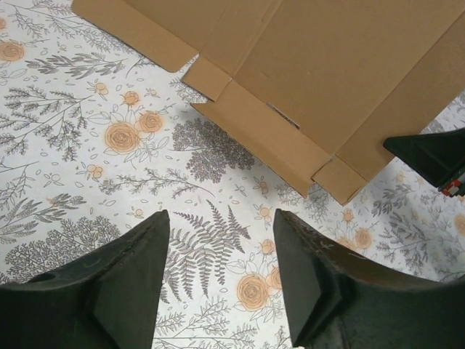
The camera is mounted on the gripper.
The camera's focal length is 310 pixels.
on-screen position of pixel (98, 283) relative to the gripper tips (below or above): Below.
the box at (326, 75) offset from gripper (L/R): 0.127 m right.
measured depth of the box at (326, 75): 0.392 m.
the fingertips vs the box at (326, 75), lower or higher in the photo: Lower.
